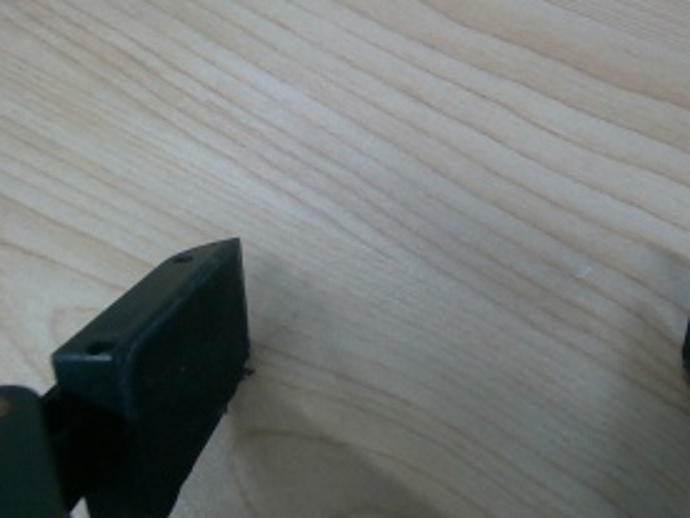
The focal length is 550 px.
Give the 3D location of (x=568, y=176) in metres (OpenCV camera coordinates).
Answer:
(0.049, -0.018, 0.114)

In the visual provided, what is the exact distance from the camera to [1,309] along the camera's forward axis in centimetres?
11.7

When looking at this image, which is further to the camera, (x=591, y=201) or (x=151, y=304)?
(x=591, y=201)

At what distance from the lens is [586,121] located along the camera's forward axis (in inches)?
4.69

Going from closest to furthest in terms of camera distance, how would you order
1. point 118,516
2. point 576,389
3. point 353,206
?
point 118,516, point 576,389, point 353,206

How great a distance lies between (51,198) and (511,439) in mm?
108

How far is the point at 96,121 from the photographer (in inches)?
5.28

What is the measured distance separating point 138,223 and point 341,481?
6.8 centimetres

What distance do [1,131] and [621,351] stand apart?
145 millimetres

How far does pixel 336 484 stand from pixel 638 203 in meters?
0.082

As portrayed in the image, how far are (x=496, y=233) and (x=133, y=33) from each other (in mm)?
105

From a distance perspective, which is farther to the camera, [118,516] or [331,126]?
[331,126]

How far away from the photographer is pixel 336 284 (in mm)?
110

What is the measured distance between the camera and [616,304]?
0.332 ft

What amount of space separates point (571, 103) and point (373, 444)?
0.287ft

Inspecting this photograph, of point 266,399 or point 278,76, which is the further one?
point 278,76

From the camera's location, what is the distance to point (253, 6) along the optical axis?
145 mm

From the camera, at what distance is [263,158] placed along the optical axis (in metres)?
0.125

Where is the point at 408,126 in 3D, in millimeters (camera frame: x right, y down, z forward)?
(15, -31, 124)

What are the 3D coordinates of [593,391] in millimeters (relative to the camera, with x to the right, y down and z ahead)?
(46, 24, 95)

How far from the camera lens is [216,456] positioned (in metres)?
0.100

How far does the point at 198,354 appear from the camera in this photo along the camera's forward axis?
2.95 inches

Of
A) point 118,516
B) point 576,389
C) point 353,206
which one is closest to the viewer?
point 118,516
